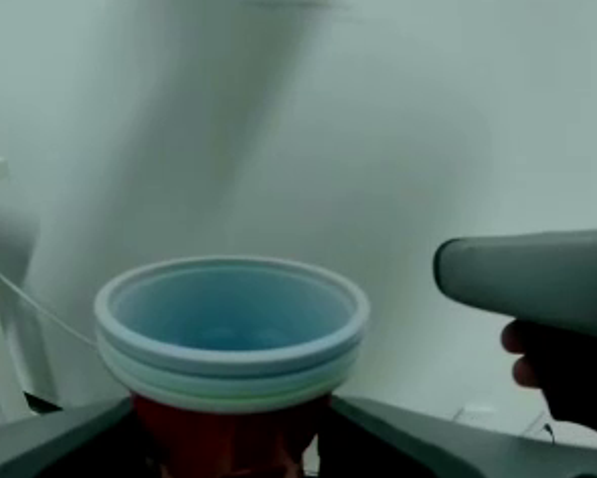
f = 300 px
> how much further back is pixel (x=498, y=406) compared to pixel (x=175, y=321)
Reply in plain English.
About 49.0 centimetres.
> From where the camera stands, is pixel (x=7, y=142) or pixel (x=486, y=347) closer? Reply in plain English.
I'd say pixel (x=7, y=142).
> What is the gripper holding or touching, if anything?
It is holding a stack of nested cups between its jaws.
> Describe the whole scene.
A stack of nested cups sits between two grey gripper jaws at the bottom of the view, with a pale blue cup on the inside and a red one on the outside. On the right, dark fingertips show beneath a grey, rounded object. The background is a pale, mostly blank surface with soft shadows and a thin white cable at the left.
> camera distance: pixel (x=63, y=333) less than pixel (x=221, y=310)? Reply YES or NO.
NO
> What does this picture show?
A gripper holds a stack of cups with pale blue and green rims and a red outer cup in front of a pale, plain background.
> please estimate depth for the cups at (x=229, y=343)
Reply in plain English.
9.6 centimetres.
